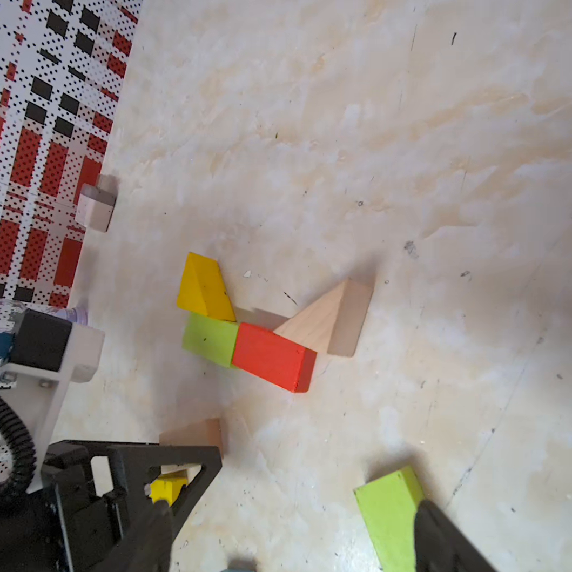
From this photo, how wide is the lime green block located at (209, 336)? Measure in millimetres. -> 28 millimetres
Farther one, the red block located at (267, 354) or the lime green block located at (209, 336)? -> the lime green block
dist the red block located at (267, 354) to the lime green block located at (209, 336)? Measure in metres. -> 0.060 metres
